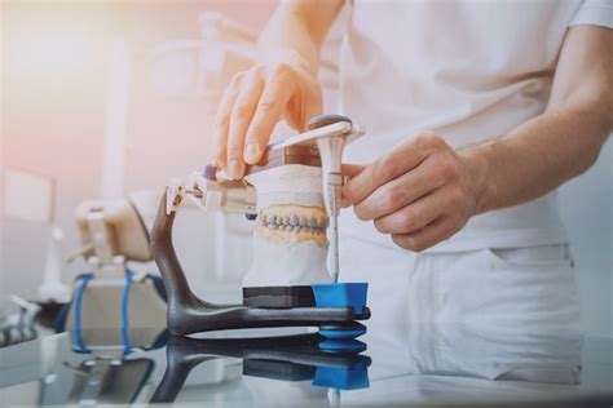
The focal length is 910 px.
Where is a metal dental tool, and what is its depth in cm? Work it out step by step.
Pixel: (330, 165)
Edge pixels: (326, 115), (336, 282)
Span in the image = √((336 - 326)² + (282 - 115)²) = 167 px
True span ≈ 12.0 cm
Distance from the camera = focal length × true span / span in the image = 910 × 12.0 / 167 = 65.4 cm
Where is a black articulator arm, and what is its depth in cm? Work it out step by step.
Pixel: (224, 314)
Edge pixels: (159, 270), (358, 324)
Span in the image = √((358 - 159)² + (324 - 270)²) = 206 px
True span ≈ 16.1 cm
Distance from the camera = focal length × true span / span in the image = 910 × 16.1 / 206 = 71.1 cm
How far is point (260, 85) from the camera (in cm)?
77.4
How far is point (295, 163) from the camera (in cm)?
68.0
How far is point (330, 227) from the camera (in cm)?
69.2
